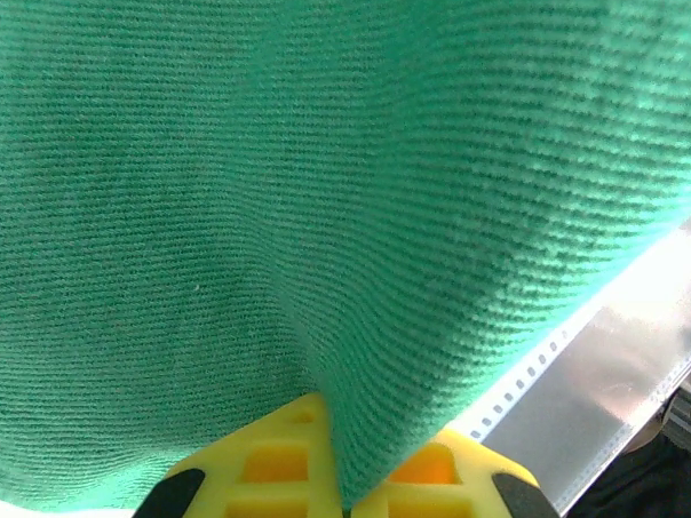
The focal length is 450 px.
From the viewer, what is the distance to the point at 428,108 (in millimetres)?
63

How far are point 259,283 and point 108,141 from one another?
0.043m

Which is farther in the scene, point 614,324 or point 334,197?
point 614,324

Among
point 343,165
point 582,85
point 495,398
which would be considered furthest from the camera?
point 495,398

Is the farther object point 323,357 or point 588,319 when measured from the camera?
point 588,319

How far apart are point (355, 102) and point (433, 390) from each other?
51mm

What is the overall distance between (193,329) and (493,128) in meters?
0.079

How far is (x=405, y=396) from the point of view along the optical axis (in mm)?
63

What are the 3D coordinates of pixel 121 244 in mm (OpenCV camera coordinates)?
(-48, -3, 96)

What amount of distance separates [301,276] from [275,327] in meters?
0.021

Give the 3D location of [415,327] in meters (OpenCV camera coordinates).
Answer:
(0.010, 0.010, 0.063)

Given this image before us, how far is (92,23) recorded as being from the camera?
8.4 cm

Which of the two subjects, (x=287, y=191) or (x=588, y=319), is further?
(x=588, y=319)

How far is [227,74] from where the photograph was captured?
3.62 inches

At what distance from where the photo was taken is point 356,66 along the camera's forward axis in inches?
3.17

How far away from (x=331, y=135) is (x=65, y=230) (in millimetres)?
59

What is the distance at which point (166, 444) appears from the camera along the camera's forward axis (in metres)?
0.106

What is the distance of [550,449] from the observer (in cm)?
42.3

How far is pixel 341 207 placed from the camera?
0.081m

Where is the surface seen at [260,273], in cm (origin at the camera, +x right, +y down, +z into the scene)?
(-1.9, 0.3, 10.0)

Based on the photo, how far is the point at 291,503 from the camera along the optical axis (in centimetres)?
5.8

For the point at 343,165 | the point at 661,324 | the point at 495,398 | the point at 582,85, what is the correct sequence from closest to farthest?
the point at 582,85 < the point at 343,165 < the point at 495,398 < the point at 661,324
